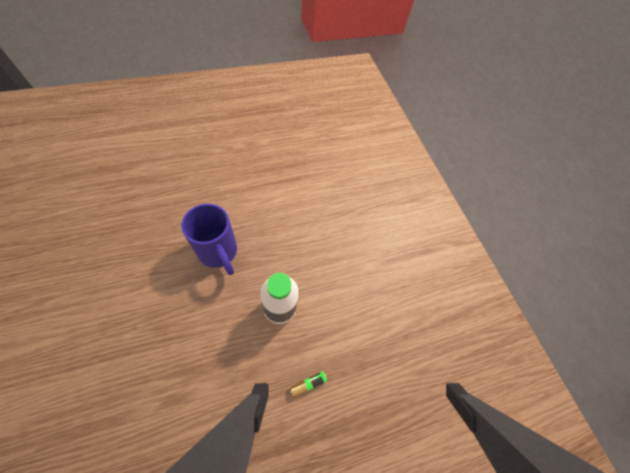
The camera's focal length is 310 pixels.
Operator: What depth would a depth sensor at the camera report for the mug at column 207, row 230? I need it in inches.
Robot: 20.0
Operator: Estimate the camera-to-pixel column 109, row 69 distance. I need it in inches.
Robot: 78.1
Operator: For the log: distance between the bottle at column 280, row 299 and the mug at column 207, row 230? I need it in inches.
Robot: 7.9
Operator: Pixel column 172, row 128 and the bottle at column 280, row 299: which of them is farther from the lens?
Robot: pixel column 172, row 128
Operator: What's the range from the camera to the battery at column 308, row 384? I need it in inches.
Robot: 16.6
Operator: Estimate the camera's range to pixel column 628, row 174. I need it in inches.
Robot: 78.4
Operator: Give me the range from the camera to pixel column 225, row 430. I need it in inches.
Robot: 5.0
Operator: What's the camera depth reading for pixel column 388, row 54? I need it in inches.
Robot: 91.9
